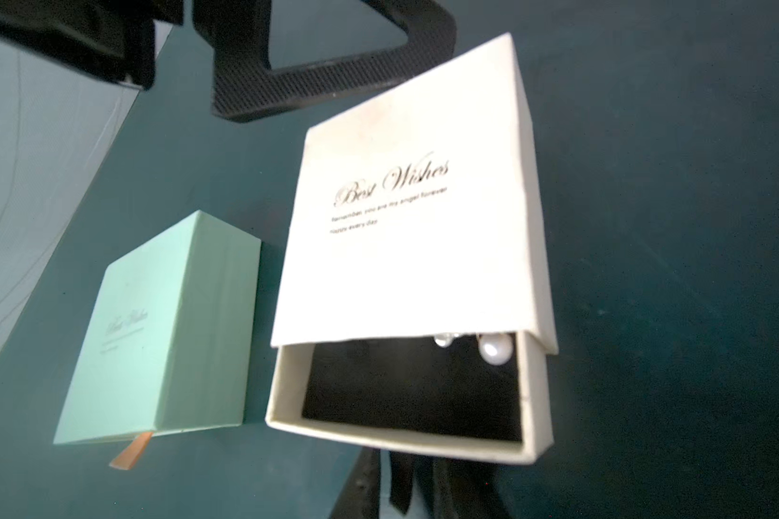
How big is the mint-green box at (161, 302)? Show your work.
Physical span ≈ 9.5 cm
Edges: (148, 432), (169, 227)
Span in the image = √((169 − 148)² + (432 − 227)²) = 206 px
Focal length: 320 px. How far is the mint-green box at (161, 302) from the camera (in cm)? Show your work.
Distance = focal length × physical span ÷ span in the image = 320 × 9.5 ÷ 206 = 14.8 cm
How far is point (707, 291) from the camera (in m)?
0.084
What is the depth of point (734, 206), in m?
0.087
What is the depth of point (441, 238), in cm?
8.5
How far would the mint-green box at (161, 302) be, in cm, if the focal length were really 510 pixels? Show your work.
Distance = focal length × physical span ÷ span in the image = 510 × 9.5 ÷ 206 = 23.5 cm
